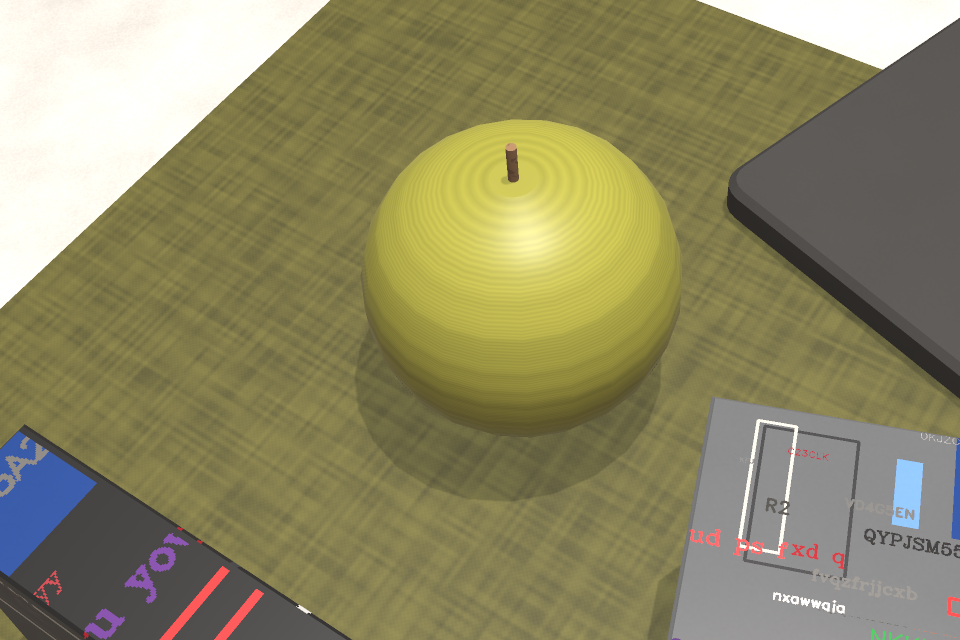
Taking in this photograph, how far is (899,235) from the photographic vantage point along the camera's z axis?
1.182ft

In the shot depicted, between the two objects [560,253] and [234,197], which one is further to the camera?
[234,197]

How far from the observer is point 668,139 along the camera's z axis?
1.325 feet

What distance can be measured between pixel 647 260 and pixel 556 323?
27 millimetres

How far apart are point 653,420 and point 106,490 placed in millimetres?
145

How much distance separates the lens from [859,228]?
36.3 centimetres

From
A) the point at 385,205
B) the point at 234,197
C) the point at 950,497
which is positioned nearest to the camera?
the point at 950,497

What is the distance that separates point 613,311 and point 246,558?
112mm

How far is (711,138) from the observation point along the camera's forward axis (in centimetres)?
40.3

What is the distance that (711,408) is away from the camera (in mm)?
264

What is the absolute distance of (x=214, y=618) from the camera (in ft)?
0.80

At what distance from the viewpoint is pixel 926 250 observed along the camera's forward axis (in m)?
0.36

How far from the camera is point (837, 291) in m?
0.36

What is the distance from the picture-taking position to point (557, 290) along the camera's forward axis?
293 millimetres

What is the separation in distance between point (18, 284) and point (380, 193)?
109 millimetres

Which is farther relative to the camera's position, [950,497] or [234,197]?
[234,197]

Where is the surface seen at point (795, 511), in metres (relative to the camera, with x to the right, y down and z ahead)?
(0.059, 0.036, 0.249)

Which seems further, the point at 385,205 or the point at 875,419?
the point at 875,419

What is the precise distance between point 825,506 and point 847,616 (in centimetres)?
2.2

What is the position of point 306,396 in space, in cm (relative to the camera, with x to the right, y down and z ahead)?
(-4.6, 2.0, 35.8)

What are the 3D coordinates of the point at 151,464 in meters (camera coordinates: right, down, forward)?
(-0.086, 0.038, 0.349)

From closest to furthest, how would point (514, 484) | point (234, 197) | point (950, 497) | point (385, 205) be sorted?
1. point (950, 497)
2. point (385, 205)
3. point (514, 484)
4. point (234, 197)
